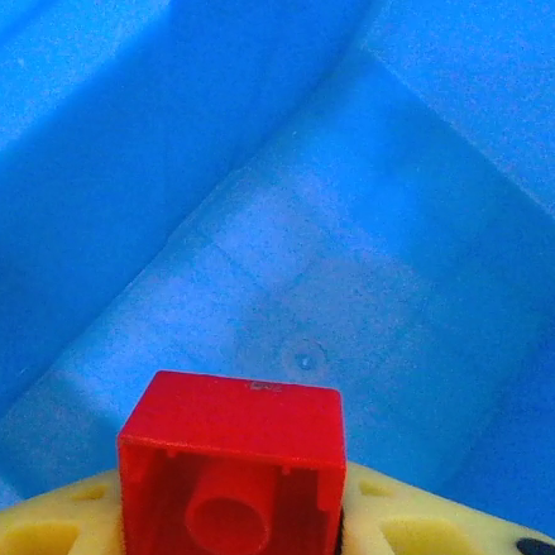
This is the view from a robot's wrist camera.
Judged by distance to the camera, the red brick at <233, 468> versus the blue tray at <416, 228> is closer.
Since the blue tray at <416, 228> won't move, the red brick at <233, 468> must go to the right in the image to meet it.
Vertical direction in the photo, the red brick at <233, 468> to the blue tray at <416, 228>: up.
